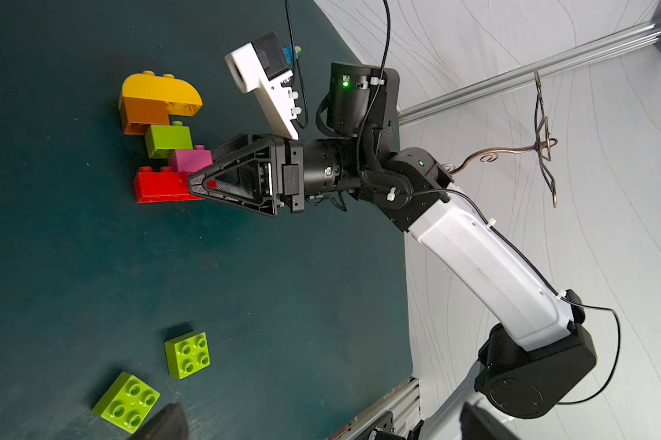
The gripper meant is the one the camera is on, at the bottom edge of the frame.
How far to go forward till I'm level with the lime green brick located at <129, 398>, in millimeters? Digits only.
99
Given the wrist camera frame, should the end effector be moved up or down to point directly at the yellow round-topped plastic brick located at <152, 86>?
up
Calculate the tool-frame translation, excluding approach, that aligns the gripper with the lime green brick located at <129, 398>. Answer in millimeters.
156 left, 112 down
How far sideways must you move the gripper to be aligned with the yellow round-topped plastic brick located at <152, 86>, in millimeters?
147 left
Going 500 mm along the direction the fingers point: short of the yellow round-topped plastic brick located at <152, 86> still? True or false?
False
